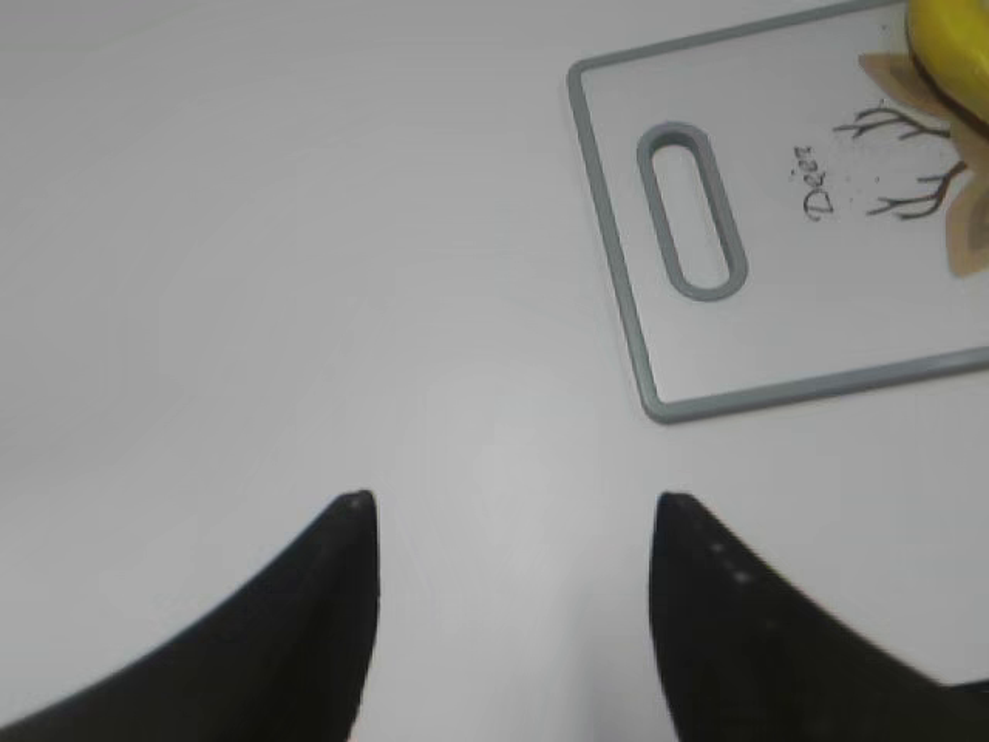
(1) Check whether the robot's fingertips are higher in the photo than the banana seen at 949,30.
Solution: No.
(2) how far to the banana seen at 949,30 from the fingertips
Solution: 389 mm.
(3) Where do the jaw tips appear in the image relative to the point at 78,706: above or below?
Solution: Above.
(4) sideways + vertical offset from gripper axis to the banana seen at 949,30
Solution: Right: 219 mm, then up: 87 mm.
